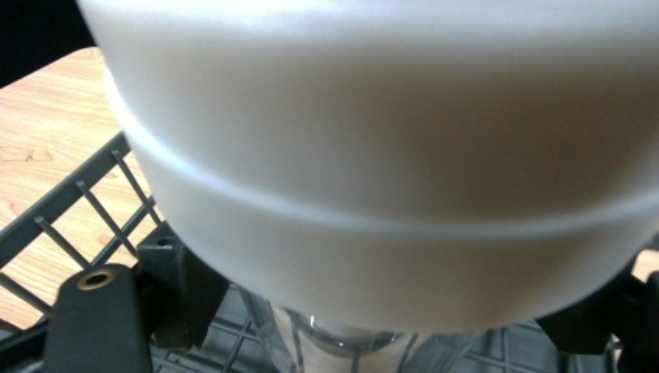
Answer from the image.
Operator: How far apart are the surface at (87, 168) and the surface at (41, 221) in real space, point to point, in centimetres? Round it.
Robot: 3 centimetres
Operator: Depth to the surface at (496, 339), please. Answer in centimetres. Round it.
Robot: 17 centimetres
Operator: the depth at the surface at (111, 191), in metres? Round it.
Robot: 0.27 metres
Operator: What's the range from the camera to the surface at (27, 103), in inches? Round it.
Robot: 14 inches
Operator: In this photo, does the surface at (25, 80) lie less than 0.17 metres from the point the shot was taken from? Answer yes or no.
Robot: no
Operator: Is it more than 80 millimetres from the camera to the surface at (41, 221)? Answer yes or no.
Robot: yes
